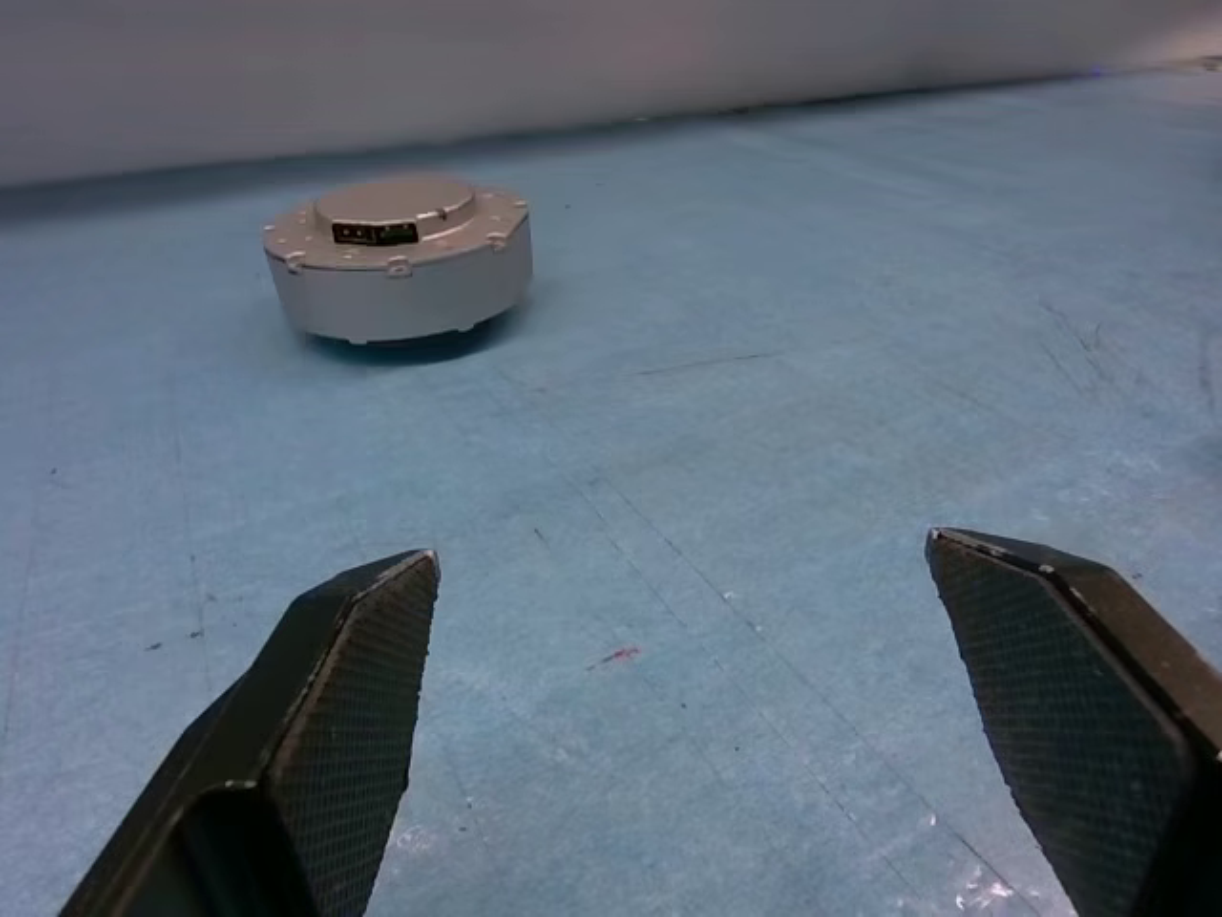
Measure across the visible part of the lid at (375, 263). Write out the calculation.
Real span ≈ 9.0 cm
Endpoints: (273, 282), (529, 235)
Span in pixels = √((529 - 273)² + (282 - 235)²) = 260 px
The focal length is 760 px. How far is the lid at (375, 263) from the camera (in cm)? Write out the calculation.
Depth = focal length × real span / span in pixels = 760 × 9.0 / 260 = 26.3 cm
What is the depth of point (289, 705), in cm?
6.6
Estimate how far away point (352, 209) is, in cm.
25.9
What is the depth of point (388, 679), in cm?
8.5
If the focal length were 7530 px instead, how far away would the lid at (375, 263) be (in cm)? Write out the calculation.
Depth = focal length × real span / span in pixels = 7530 × 9.0 / 260 = 260.7 cm
